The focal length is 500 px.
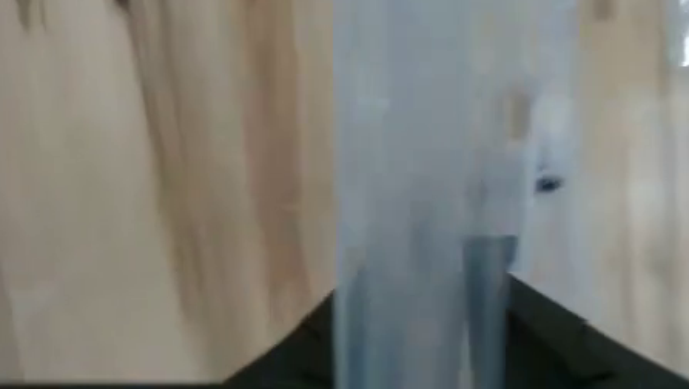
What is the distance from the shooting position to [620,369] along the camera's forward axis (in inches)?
2.32

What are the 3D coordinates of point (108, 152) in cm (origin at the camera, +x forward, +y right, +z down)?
(18.9, -8.5, -1.5)

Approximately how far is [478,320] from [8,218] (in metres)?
0.16

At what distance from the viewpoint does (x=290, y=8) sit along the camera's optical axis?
0.21m

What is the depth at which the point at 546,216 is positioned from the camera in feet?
0.87

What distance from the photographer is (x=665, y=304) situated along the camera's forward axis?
303mm

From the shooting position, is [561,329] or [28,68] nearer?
[561,329]

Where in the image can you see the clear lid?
[413, 249]

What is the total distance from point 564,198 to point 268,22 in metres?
0.18

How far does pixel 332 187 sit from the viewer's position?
0.22 metres

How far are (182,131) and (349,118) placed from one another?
0.07 meters

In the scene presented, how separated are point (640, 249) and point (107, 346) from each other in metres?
0.29

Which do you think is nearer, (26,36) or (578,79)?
(26,36)

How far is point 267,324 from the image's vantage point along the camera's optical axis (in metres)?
0.21

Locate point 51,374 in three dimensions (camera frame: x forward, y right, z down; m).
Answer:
(0.185, -0.104, 0.064)

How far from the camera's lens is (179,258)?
19.9 centimetres

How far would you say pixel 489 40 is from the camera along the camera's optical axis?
244 millimetres

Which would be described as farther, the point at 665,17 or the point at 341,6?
the point at 665,17
